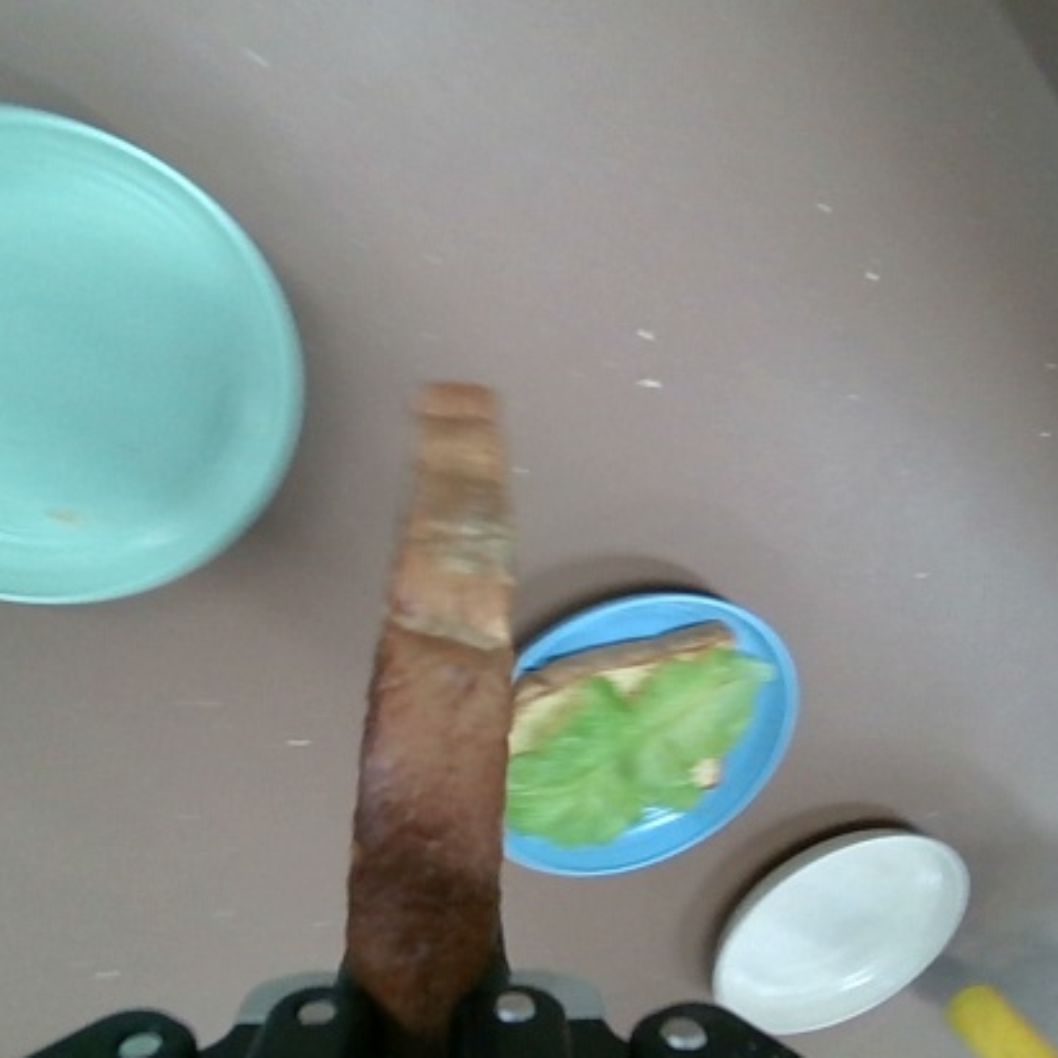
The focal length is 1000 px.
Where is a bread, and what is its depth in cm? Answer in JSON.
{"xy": [421, 935], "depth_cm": 11.9}
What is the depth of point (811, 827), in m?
0.685
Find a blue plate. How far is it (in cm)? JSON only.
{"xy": [669, 832], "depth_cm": 62.6}
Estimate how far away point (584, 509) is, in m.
0.516
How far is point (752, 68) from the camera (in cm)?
42.9
